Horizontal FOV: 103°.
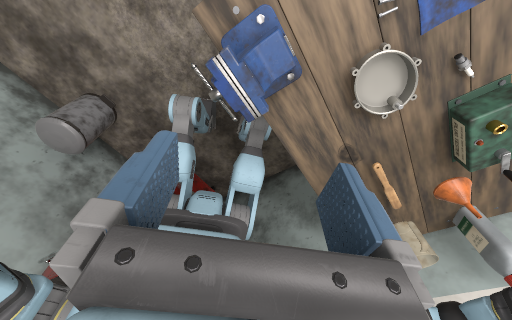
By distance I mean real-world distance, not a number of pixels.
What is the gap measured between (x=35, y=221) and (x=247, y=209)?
117.1 centimetres

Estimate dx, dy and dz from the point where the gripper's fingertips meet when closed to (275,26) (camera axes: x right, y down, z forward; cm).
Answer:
(4.0, -28.0, 29.2)

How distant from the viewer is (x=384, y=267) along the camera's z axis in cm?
6.8

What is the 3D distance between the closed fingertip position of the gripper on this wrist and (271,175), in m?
1.716

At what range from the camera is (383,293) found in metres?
0.062

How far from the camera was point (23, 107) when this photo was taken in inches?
50.42

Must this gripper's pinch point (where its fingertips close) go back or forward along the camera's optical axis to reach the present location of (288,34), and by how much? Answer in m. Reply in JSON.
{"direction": "forward", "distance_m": 0.321}

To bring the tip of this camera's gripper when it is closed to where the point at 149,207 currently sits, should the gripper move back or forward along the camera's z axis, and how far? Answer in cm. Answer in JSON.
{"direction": "back", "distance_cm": 4.0}

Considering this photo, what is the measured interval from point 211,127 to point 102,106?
723 mm

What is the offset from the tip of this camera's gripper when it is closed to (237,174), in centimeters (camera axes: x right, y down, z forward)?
(-7.7, 5.4, 73.5)

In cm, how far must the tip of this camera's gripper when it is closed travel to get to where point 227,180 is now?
178.2

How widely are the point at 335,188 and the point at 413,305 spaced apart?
2.64 inches

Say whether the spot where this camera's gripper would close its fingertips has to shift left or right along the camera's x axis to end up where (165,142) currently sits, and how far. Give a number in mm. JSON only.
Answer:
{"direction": "left", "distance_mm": 46}

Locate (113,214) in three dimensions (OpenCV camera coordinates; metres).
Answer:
(-0.047, 0.018, 0.069)

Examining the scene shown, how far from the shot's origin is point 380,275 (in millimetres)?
66

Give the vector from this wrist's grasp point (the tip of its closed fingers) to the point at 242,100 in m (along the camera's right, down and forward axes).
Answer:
(-0.027, -0.127, 0.287)

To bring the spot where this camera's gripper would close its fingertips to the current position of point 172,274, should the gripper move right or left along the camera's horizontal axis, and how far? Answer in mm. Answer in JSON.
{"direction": "left", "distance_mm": 21}

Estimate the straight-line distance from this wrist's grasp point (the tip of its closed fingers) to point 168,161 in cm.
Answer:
5.2

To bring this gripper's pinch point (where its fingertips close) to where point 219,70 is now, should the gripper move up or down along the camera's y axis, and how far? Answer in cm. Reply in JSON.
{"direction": "up", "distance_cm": 17.3}

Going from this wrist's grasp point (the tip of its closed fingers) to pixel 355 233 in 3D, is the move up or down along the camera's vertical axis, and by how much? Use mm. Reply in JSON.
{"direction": "down", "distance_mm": 28}
